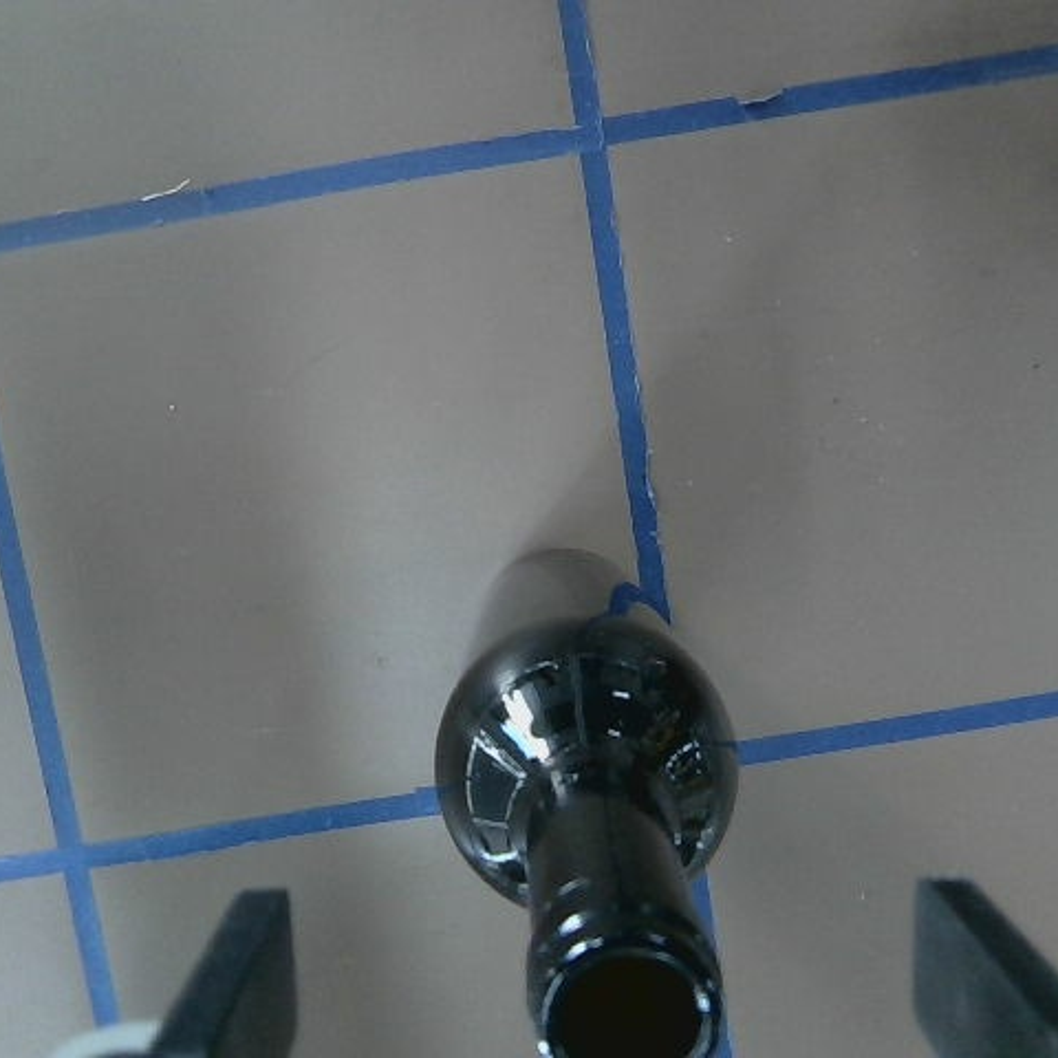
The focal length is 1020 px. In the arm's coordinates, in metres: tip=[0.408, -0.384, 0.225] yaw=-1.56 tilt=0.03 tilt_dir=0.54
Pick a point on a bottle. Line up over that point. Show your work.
Bottle: at (587, 761)
Going straight down, the gripper lands at: (598, 905)
Gap right in the picture ~ 0.000 m
Gap up in the picture ~ 0.007 m
Picture right, in the arm's axes = (cos(yaw), sin(yaw)) = (cos(-1.56), sin(-1.56)) = (0.011, -1.000)
Picture up, in the arm's axes = (-sin(yaw), cos(yaw)) = (1.000, 0.011)
Move = gap right * picture right + gap up * picture up = 0.000 * (0.011, -1.000) + 0.007 * (1.000, 0.011) = (0.007, 0.000) m
Target = tip + move = (0.408, -0.384) + (0.007, 0.000) = (0.415, -0.384) m
Distance to move = sqrt(0.007**2 + 0.000**2) = 0.007 m
Already lined up (within 0.02 m)? 0.007 < 0.02, so yes
